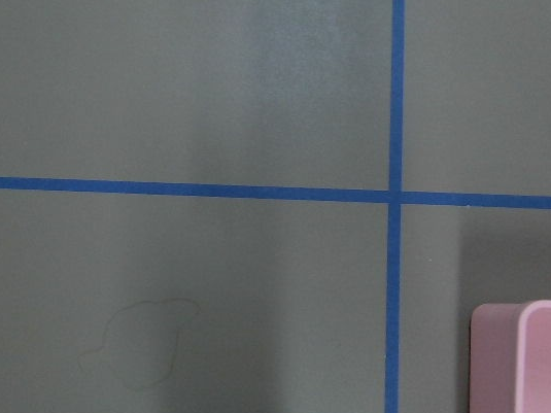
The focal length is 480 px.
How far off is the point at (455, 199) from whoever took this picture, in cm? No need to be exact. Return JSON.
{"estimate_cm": 38}
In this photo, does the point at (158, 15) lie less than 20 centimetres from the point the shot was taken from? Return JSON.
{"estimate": false}
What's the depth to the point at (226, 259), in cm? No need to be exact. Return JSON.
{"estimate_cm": 38}
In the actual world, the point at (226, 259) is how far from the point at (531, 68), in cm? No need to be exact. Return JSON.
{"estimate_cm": 29}
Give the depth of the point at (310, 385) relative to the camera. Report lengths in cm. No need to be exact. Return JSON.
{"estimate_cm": 37}
